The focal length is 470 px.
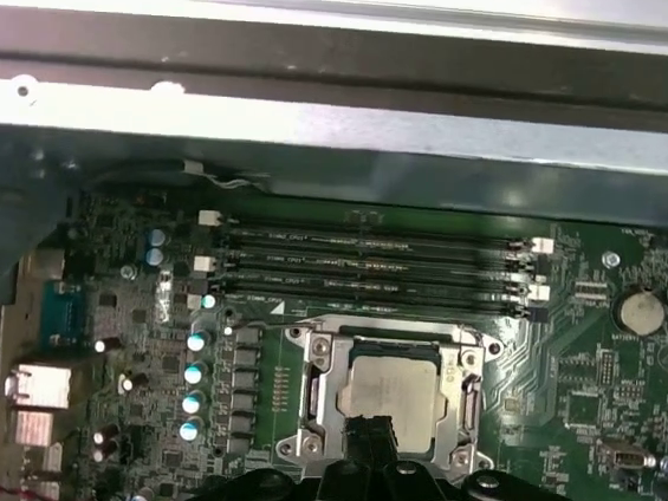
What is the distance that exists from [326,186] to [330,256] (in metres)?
0.04

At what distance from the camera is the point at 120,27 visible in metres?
0.07

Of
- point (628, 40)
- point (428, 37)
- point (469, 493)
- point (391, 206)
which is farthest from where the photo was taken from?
point (628, 40)

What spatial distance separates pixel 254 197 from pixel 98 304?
0.09 metres

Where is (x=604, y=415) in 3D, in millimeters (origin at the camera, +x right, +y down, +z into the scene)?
(129, 78, 219)

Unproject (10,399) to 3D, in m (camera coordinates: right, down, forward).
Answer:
(-0.134, 0.062, 0.193)

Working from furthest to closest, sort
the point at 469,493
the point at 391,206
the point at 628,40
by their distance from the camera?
1. the point at 628,40
2. the point at 391,206
3. the point at 469,493

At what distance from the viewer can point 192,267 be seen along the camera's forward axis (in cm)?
22.2

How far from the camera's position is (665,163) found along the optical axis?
0.236 ft

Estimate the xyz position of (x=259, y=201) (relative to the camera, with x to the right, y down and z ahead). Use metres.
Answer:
(-0.035, -0.023, 0.222)

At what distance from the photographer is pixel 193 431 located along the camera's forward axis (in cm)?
21.4

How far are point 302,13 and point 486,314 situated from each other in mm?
180

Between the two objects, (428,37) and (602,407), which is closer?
(428,37)

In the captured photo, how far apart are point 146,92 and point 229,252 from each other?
0.485 feet

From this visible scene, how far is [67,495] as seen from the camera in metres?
0.21

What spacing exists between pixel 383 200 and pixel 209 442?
0.14 m

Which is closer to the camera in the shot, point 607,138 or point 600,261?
point 607,138

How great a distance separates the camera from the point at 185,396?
218 mm

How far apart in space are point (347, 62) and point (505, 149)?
28 mm

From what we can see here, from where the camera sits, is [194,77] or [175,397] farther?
[175,397]

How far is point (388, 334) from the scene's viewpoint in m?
0.22

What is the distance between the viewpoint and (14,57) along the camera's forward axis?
74 mm

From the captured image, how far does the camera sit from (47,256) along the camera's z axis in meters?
0.20
